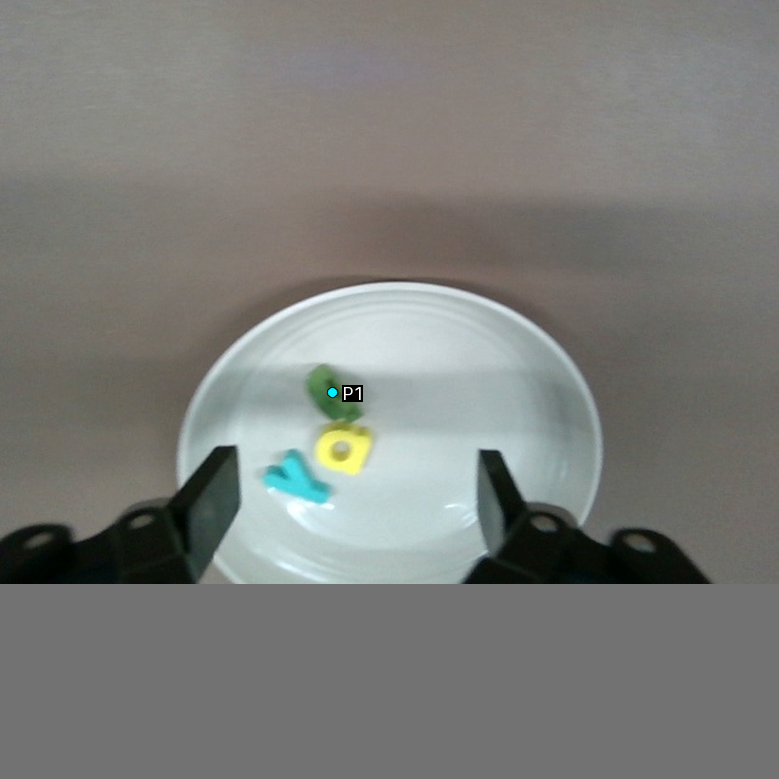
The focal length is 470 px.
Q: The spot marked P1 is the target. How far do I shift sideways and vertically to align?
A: 1.7 centimeters to the left and 0.6 centimeters up
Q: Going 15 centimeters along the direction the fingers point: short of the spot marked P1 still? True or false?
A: false
